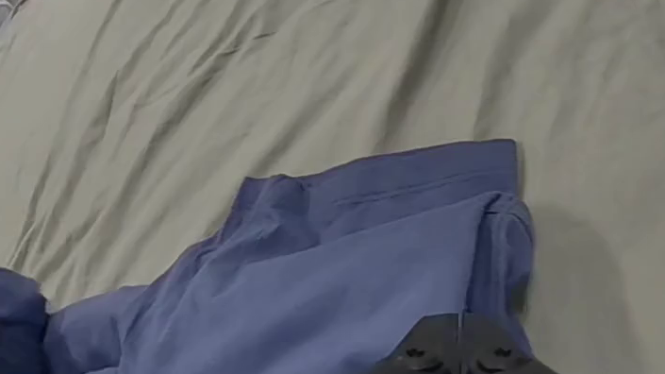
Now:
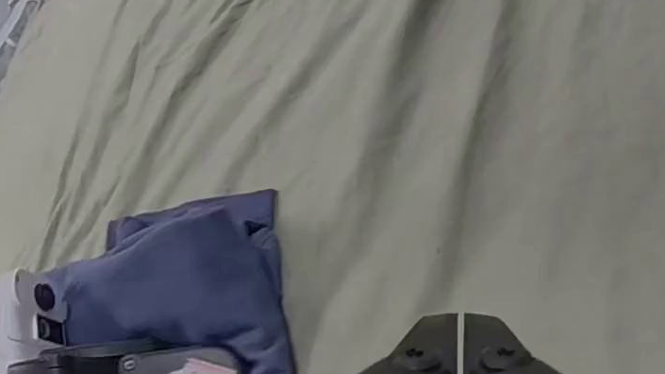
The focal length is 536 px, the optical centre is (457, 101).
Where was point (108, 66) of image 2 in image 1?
[85, 94]
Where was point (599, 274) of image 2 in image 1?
[560, 357]
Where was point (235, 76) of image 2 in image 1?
[217, 127]
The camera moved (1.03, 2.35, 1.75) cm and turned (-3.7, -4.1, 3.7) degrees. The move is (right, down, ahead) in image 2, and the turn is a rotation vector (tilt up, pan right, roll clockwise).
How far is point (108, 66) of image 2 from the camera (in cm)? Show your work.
In image 1: (85, 94)
Lens distortion: too large to triangulate
Estimated depth: about 52.6 cm
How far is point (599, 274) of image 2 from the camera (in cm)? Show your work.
In image 1: (560, 357)
Lens distortion: too large to triangulate
Estimated depth: about 17.7 cm
